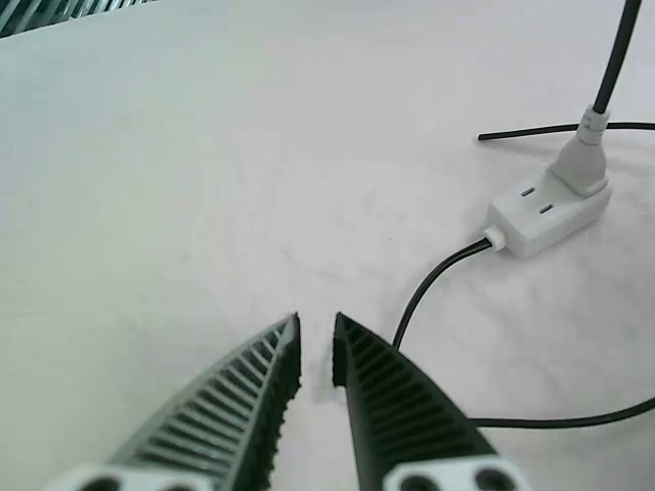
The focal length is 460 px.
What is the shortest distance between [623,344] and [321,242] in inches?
5.51

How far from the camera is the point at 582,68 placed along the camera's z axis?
0.826ft

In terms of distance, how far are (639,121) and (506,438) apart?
16.7cm

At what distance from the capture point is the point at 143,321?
0.249 meters

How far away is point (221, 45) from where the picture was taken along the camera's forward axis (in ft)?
1.156

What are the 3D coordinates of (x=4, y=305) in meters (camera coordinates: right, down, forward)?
(-0.198, 0.036, 0.283)

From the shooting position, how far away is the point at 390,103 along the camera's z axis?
10.90 inches

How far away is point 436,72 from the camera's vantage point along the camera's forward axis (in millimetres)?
279

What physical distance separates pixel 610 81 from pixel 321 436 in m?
0.174

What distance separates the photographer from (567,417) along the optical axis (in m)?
0.177

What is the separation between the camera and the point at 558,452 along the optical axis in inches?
6.76

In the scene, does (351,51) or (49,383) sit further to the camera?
(351,51)

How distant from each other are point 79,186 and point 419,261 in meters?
0.238

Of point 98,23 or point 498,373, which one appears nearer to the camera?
point 498,373

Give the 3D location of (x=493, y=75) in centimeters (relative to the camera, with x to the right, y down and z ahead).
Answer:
(9.4, -9.9, 26.6)

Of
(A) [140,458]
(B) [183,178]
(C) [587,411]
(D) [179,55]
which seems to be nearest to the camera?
(A) [140,458]

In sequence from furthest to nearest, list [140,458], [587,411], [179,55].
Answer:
[179,55], [587,411], [140,458]

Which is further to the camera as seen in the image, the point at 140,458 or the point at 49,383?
the point at 49,383

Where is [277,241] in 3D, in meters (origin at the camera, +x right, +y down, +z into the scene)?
(-0.028, -0.003, 0.250)

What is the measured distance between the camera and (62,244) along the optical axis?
294mm

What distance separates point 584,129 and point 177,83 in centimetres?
27.8

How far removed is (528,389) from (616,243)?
76 millimetres

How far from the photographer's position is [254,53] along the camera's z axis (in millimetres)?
336
